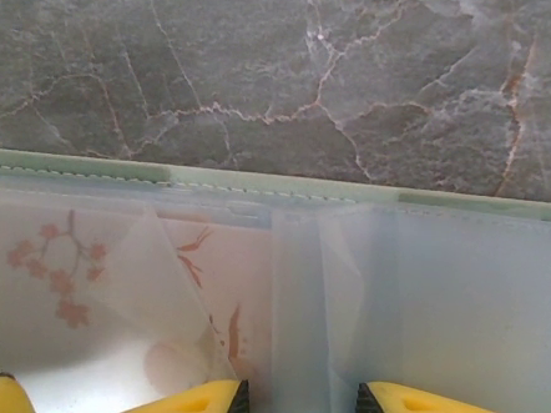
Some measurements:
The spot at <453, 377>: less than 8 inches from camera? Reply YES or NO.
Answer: YES.
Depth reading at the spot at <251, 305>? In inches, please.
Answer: 3.5
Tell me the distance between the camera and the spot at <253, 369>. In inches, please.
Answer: 3.6
